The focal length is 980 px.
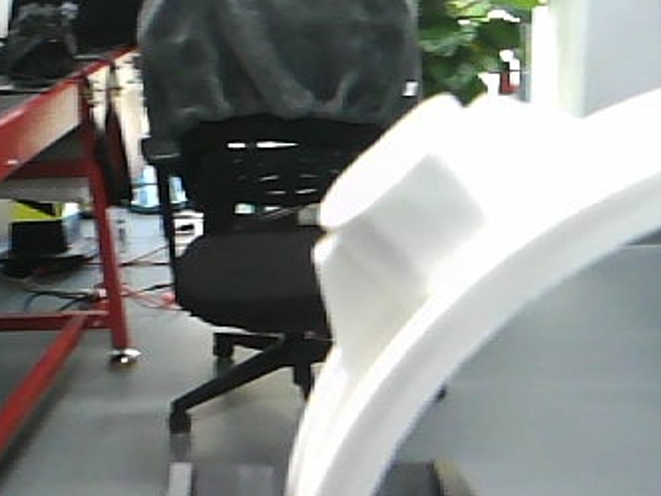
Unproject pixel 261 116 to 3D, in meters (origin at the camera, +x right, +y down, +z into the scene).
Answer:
(-0.159, -0.305, 2.290)

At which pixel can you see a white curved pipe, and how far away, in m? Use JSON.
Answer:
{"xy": [568, 190], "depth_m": 0.084}

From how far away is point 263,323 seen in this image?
1968 mm

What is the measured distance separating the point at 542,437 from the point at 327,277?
2.111m

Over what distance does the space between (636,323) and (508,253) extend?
263.1cm

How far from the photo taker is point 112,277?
98.83 inches

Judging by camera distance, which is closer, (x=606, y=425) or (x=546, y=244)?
(x=546, y=244)

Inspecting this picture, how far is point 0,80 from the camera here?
228.0cm

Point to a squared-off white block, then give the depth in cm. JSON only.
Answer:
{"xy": [407, 228], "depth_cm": 9.0}

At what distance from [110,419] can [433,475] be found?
2323 millimetres

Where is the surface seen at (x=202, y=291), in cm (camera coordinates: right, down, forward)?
(-25.8, 8.8, 198.1)

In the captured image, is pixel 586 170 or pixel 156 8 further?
pixel 156 8

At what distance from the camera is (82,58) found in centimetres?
248.7

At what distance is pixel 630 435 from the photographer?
6.900 feet

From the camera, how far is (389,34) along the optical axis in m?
2.233

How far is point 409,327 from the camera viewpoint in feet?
0.289

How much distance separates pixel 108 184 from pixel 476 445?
1.089m

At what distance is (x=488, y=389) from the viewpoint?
2326 mm

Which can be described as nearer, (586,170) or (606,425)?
(586,170)
